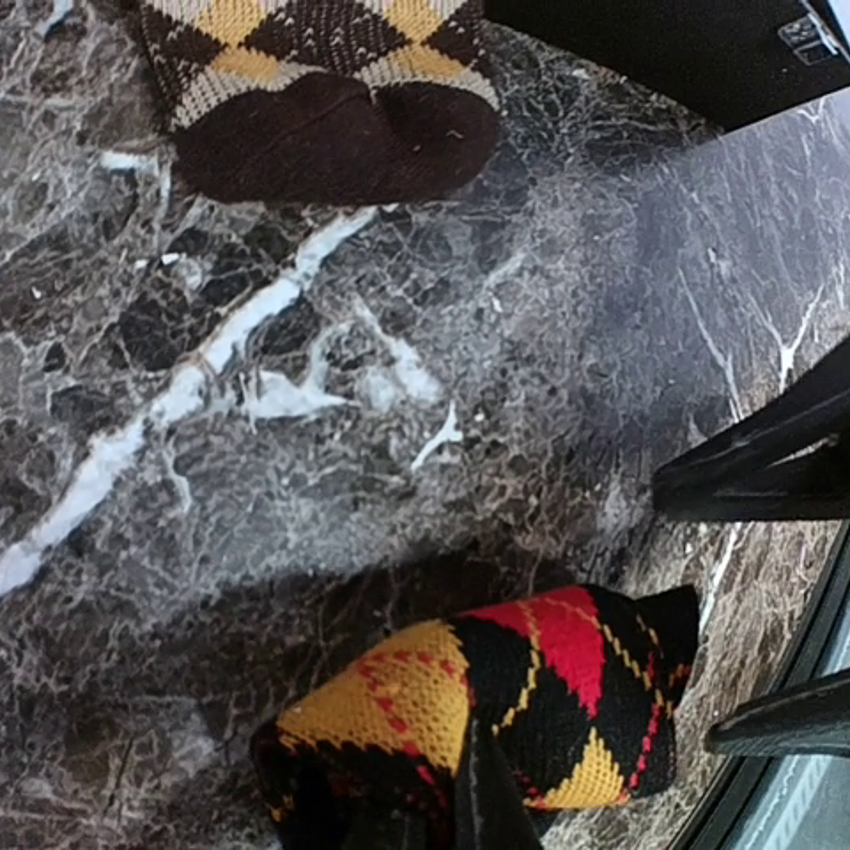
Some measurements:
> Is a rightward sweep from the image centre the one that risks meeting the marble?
No
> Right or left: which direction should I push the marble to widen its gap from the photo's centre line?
Left
